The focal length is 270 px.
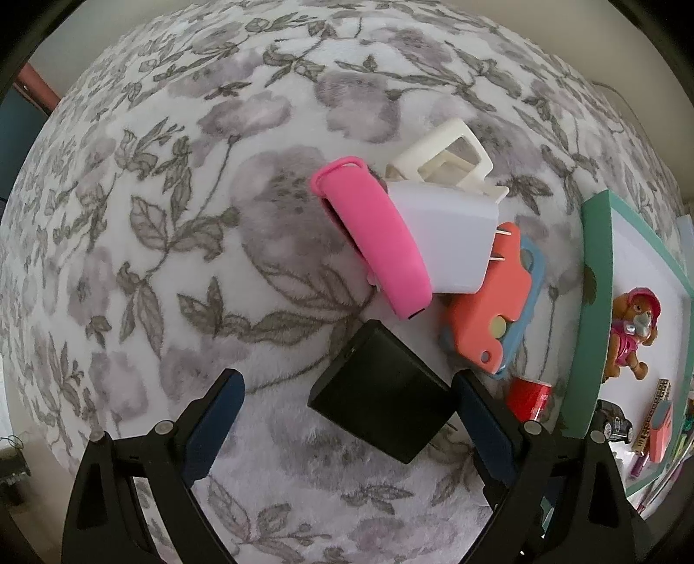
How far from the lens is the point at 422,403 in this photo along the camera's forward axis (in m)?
0.10

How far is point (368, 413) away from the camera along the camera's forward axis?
93 mm

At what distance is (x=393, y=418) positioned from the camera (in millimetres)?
94

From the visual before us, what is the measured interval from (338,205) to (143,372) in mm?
145

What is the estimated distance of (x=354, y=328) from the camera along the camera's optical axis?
0.12 meters

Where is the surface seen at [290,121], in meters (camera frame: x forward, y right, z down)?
(0.134, -0.034, -0.108)

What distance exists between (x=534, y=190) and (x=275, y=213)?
156mm

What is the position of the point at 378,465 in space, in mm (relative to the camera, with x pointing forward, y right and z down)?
(117, 17, 85)

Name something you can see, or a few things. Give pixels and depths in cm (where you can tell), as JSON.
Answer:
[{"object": "floral blanket", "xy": [174, 217], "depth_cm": 12.9}, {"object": "white plug adapter", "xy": [443, 239], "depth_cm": 8.4}, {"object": "pink band", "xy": [373, 239]}, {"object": "coral-and-blue toy", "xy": [490, 304], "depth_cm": 10.4}, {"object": "black cube-shaped charger", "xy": [378, 399], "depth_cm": 9.3}, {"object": "cream clip", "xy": [447, 156], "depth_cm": 11.3}]

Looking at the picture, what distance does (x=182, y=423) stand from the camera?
70 mm

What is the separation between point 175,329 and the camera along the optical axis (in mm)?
123

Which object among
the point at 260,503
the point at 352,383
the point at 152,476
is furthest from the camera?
the point at 260,503

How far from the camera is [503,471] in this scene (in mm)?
60

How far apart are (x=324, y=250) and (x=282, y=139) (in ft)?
0.25

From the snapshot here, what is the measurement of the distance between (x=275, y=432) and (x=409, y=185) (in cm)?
12.4

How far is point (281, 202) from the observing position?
5.09 inches

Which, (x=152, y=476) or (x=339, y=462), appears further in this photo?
(x=339, y=462)

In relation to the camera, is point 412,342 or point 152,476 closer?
point 152,476
